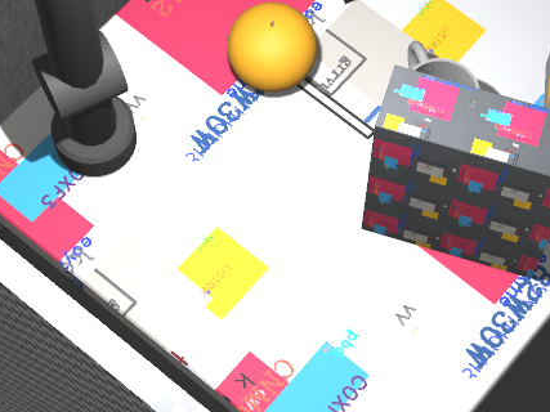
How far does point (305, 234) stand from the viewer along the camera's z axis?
139.1 cm

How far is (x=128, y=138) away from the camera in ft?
4.568

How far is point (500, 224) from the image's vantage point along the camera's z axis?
4.235 feet

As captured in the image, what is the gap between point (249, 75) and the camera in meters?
1.402

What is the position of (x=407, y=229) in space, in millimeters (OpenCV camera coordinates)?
(118, 21, 1361)

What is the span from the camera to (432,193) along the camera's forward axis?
1279 mm

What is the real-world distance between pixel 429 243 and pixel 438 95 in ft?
0.670

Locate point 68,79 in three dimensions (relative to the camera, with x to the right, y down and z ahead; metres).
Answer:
(-0.168, -0.103, 1.270)

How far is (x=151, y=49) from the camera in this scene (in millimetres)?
1467

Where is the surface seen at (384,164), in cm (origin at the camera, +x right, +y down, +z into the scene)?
(8.9, -3.4, 125.6)

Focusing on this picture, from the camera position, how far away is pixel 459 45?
146.9 cm

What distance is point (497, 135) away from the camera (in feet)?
3.925

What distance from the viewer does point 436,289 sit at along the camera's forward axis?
137.0 centimetres
